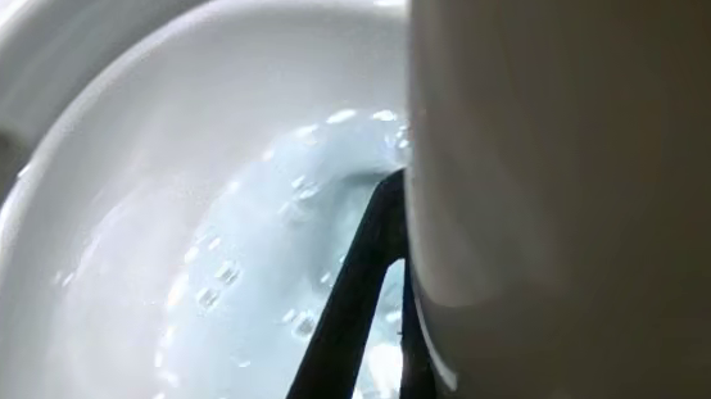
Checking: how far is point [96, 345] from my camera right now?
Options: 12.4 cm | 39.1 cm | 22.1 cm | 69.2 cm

39.1 cm

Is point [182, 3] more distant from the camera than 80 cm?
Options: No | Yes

No

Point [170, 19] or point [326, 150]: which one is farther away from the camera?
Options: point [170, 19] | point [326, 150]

point [326, 150]

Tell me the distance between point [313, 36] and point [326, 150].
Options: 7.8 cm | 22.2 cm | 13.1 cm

7.8 cm

